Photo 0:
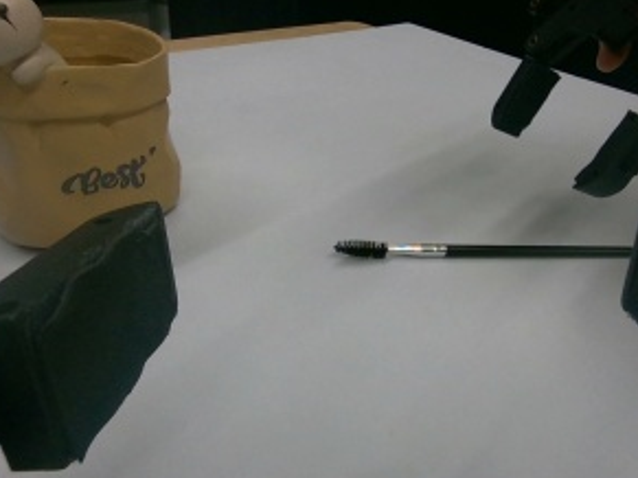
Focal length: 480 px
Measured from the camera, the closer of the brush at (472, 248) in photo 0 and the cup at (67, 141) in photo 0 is the cup.
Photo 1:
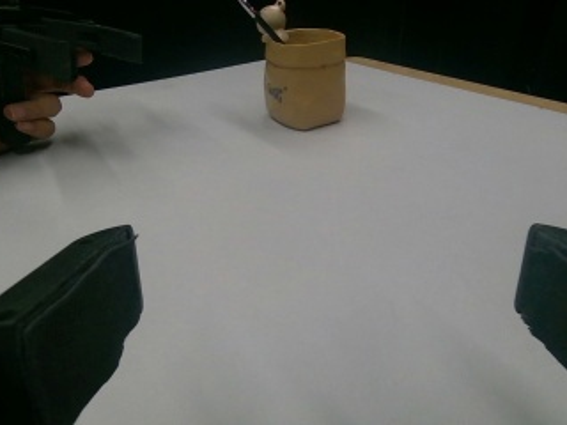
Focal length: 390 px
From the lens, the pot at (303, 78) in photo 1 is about 33.6 cm away.
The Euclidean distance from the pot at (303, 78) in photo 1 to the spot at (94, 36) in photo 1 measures 18.3 cm.
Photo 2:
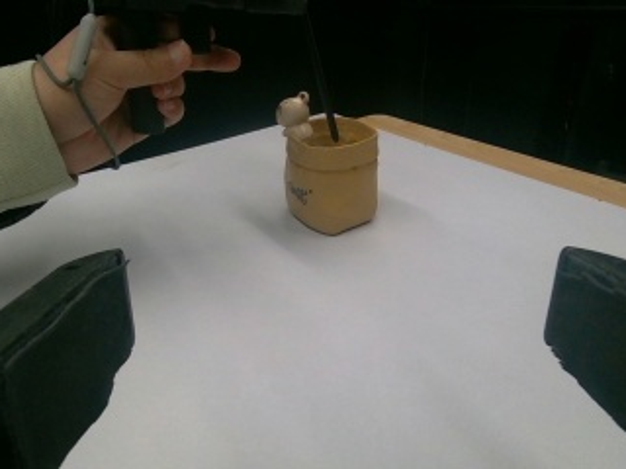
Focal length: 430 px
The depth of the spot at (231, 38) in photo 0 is 57.3 cm.
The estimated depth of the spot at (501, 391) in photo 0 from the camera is 17.1 cm.
